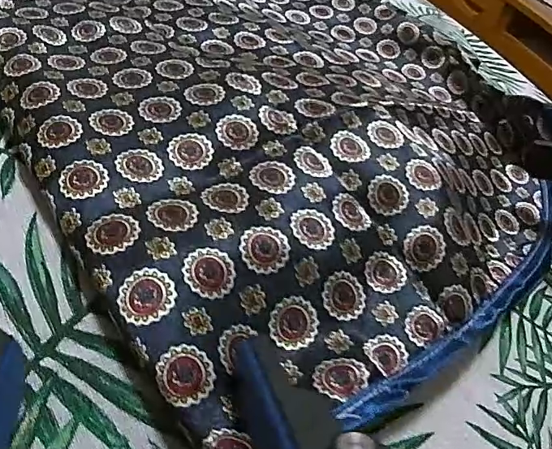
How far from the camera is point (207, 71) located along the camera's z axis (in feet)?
0.644

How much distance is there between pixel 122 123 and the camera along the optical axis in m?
0.161

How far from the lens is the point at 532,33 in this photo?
4.203ft

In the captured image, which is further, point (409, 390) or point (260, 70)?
point (260, 70)

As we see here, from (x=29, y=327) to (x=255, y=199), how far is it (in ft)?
0.247

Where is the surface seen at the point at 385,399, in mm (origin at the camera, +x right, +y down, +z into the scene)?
(32, 46, 127)

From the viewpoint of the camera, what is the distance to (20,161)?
0.508 ft

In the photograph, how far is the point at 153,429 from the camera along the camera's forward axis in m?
0.111

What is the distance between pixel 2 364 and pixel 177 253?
0.185ft

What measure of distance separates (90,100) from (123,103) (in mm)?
12

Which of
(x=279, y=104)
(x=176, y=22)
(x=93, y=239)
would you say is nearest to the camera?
(x=93, y=239)

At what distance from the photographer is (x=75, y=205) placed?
5.35 inches

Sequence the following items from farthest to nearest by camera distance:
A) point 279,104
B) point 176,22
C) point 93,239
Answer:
point 176,22, point 279,104, point 93,239

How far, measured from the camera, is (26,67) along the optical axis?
0.168m

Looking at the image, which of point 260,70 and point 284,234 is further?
point 260,70

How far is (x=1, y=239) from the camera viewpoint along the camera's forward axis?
131 millimetres

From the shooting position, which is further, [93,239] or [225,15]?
[225,15]

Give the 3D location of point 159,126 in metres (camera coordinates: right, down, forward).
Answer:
(-0.039, -0.034, 0.165)

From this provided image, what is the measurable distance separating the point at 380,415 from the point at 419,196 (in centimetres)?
7.8

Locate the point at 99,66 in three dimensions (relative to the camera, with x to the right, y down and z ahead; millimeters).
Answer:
(-68, -64, 184)

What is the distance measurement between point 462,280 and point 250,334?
8.2cm

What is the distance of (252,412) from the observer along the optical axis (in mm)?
102

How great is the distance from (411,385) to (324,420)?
0.052 meters
